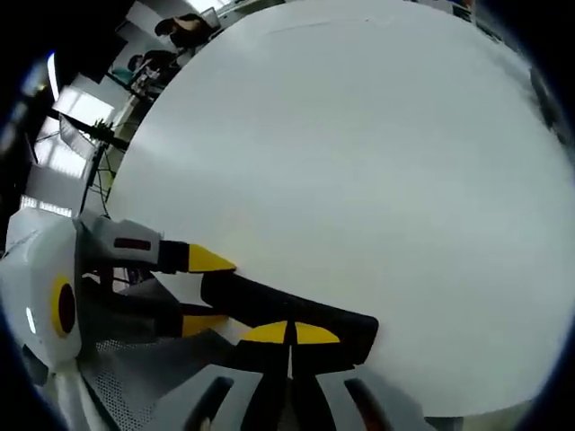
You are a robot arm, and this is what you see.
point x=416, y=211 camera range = 12 centimeters
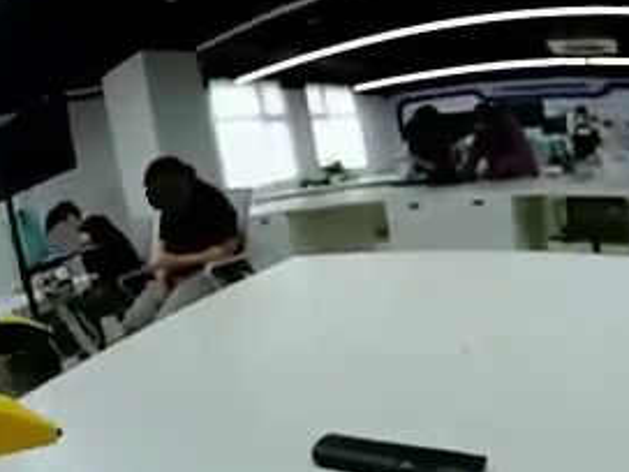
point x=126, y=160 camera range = 400 centimeters
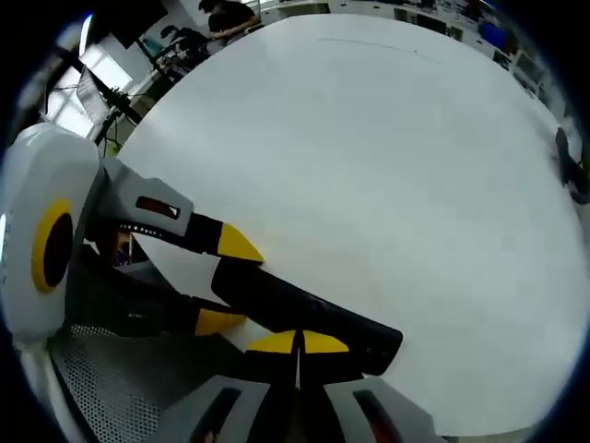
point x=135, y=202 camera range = 8 centimeters
